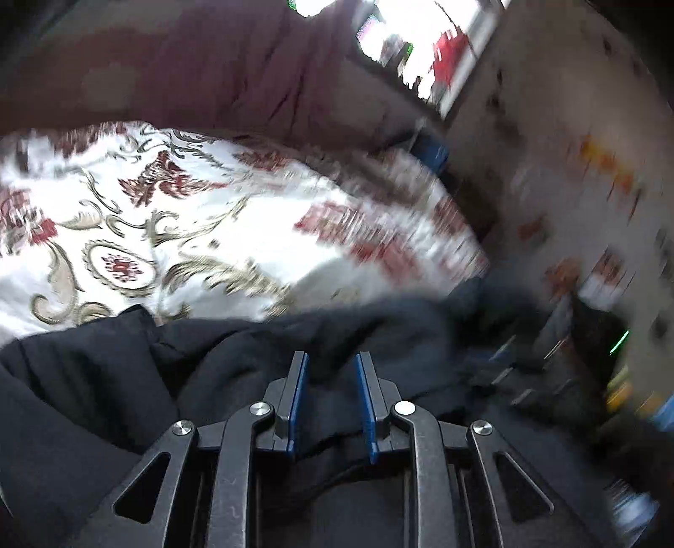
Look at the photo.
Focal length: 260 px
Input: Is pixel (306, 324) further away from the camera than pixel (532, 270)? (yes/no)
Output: no
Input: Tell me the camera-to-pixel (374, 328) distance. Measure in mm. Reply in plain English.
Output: Close to 156 mm.
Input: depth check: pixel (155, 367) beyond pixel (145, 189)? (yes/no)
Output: no
